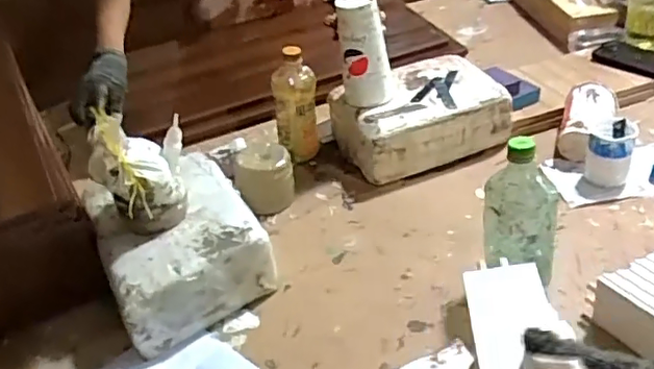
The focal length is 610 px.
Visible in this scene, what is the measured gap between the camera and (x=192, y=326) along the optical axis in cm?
76.5

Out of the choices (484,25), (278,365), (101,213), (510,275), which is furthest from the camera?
(484,25)

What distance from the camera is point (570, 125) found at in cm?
101.6

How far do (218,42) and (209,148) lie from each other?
1.705 ft

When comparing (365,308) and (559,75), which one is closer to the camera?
(365,308)

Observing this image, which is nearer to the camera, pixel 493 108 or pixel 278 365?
pixel 278 365

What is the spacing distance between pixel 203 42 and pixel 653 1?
3.450 ft

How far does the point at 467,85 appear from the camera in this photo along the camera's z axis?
42.00 inches

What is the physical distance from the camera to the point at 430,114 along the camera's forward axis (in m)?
1.00

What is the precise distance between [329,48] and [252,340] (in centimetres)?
93.1

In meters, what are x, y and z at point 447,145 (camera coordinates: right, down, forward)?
(0.203, -0.066, 1.034)

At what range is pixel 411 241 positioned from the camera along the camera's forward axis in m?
0.90

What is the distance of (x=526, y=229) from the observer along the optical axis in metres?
0.70

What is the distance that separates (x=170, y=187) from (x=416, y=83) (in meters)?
0.52

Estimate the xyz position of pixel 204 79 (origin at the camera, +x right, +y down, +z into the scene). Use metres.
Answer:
(-0.272, -0.233, 1.365)

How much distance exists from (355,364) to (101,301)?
368 millimetres

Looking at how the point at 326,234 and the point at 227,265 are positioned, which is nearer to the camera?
the point at 227,265

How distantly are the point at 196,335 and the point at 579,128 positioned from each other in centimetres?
67.9

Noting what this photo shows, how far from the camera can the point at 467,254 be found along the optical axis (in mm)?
868

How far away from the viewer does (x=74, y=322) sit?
811 mm

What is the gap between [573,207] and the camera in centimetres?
91.9

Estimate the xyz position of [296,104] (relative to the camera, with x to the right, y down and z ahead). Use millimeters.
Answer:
(-51, -133, 1025)

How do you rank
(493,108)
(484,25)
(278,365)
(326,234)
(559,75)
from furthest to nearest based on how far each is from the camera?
(484,25) > (559,75) > (493,108) > (326,234) > (278,365)
